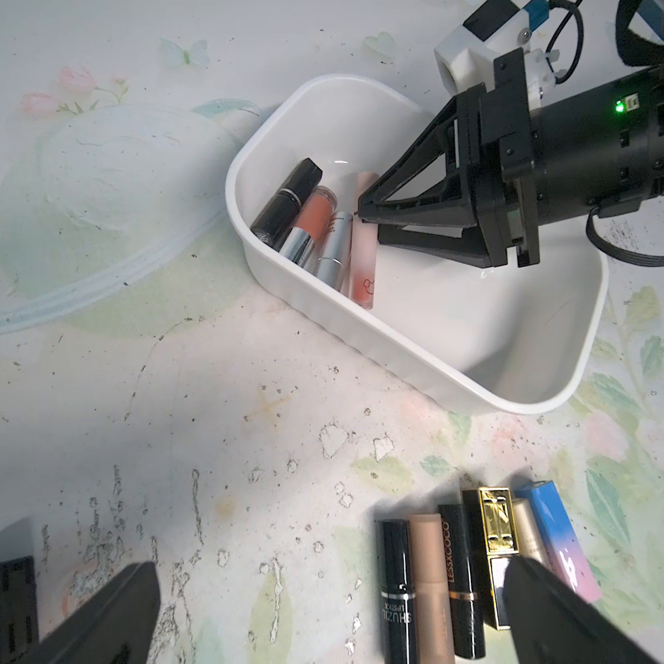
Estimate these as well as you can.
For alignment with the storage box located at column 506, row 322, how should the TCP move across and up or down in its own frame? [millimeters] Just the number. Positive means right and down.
(145, 27)
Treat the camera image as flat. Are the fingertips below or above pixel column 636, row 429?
below
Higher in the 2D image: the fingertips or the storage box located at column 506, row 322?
the storage box located at column 506, row 322
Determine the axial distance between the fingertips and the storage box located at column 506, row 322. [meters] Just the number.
0.221
